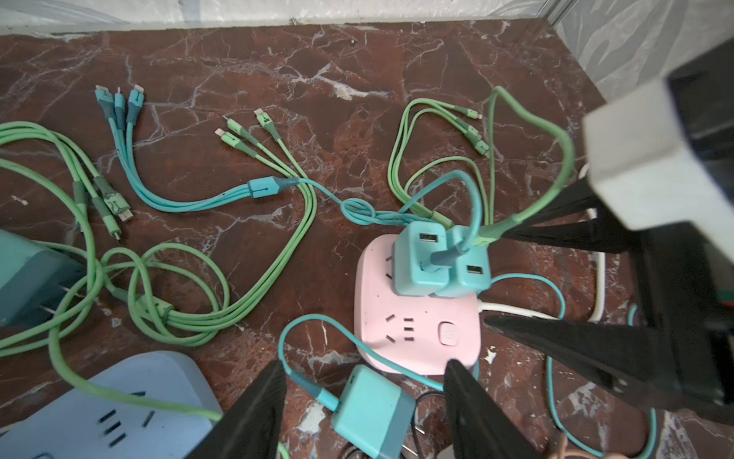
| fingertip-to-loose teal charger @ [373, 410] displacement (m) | 0.01 to the right; 0.09 down; 0.04 forward |
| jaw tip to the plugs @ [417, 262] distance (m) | 0.08 |
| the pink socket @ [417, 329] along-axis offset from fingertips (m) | 0.08 |
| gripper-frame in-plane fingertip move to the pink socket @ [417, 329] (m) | 0.04 to the right; 0.06 down |
